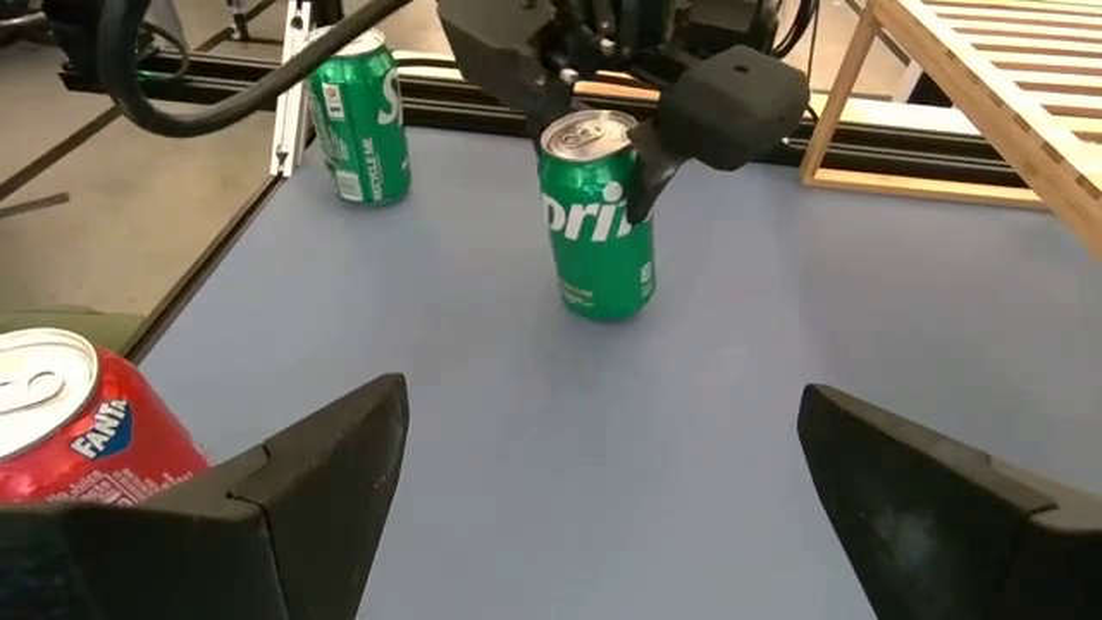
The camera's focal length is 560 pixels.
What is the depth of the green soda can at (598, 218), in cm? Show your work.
Physical size ≈ 13.1 cm
Endpoints: (580, 113), (615, 318)
Apparent size = √((615 − 580)² + (318 − 113)²) = 208 px
Distance from the camera = focal length × physical size / apparent size = 560 × 13.1 / 208 = 35.3 cm
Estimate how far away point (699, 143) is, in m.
0.239
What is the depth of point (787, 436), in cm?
32.8
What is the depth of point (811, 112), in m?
0.544
